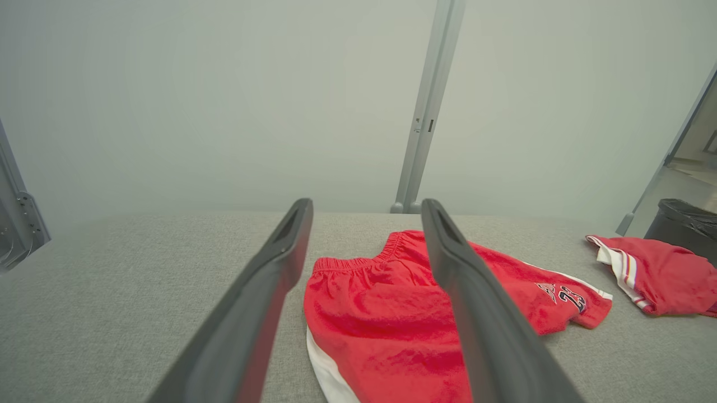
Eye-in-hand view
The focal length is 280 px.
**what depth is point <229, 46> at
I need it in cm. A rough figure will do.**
~60 centimetres

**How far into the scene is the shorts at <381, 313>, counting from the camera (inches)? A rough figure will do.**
~10 inches

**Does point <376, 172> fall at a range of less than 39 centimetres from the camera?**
no

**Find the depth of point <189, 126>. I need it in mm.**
~652 millimetres

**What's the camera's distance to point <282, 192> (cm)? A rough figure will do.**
~77 centimetres

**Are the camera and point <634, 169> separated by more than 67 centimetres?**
yes

